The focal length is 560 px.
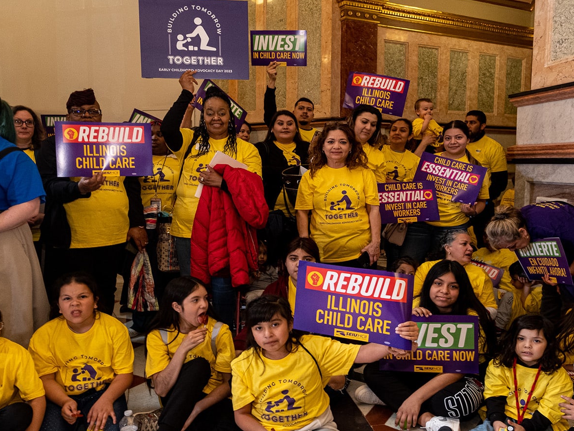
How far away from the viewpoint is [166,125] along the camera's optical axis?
3633mm

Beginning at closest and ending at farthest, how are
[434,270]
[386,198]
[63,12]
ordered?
[434,270] → [386,198] → [63,12]

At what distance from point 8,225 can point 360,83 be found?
10.8 ft

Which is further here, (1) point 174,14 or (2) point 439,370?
(1) point 174,14

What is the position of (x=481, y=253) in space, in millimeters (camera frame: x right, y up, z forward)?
(1476, -291, 4175)

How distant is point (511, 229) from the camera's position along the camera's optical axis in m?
3.38

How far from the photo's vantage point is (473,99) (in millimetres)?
8230

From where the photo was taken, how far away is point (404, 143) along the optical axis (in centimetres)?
485

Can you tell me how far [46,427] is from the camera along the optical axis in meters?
2.70

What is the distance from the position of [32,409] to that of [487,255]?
3.14 metres

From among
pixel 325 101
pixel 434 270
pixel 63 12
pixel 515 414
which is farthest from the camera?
pixel 63 12

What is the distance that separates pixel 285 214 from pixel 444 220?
124 cm

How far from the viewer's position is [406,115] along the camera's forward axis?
752 cm

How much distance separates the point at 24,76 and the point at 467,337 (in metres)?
8.58

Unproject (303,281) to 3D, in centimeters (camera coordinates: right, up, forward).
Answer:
(8, -31, 258)

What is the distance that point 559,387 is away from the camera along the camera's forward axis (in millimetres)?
2694

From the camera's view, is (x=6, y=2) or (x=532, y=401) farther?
(x=6, y=2)

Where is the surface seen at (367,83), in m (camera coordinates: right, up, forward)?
(0.74, 1.20, 5.08)

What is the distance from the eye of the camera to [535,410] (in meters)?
2.72

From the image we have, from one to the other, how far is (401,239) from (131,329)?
2334 millimetres

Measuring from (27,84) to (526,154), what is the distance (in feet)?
26.0

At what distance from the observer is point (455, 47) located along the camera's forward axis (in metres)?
7.96

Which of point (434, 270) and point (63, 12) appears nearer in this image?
point (434, 270)
